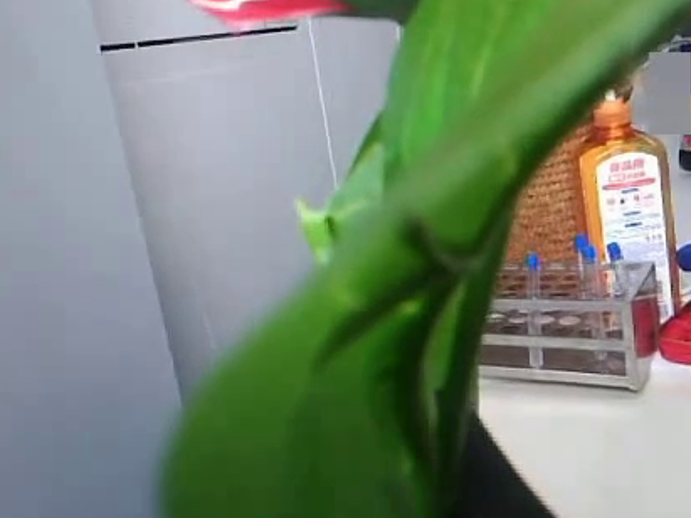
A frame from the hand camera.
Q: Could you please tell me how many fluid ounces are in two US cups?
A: 16 US fluid ounces
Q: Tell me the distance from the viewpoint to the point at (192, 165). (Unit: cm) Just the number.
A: 128.6
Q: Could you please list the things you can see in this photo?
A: I can see large green leaves, a bit of something pink-red, a metal rack holding blue-capped tubes, an amber bottle with a label, a woven brown item, a red object at the right edge, and pale grey panels behind a white surface.
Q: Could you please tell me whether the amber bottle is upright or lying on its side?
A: The amber bottle is standing upright.
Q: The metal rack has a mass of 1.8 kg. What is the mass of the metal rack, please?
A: 1.8 kg
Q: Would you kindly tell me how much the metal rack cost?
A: I'm sorry, but the photo can't show what the metal rack cost.
